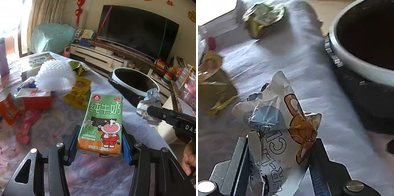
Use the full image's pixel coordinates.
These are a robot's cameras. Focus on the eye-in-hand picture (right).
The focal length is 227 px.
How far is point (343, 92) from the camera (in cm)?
20.8
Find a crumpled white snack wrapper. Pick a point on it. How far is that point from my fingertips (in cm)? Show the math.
Where the fingertips would meet: at (278, 148), depth ~ 12.9 cm
Crumpled white snack wrapper: at (280, 138), depth ~ 10.6 cm
Forward = object depth - fingertip depth = 10.6 - 12.9 = -2.3 cm
Right of the fingertips ~ 0.1 cm
Down from the fingertips ~ -1.1 cm
Distance = sqrt(forward**2 + right**2 + down**2) = sqrt((-2.3)**2 + 0.1**2 + (-1.1)**2) = 2.6 cm
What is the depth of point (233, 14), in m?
0.392
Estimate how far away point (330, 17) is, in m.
1.273
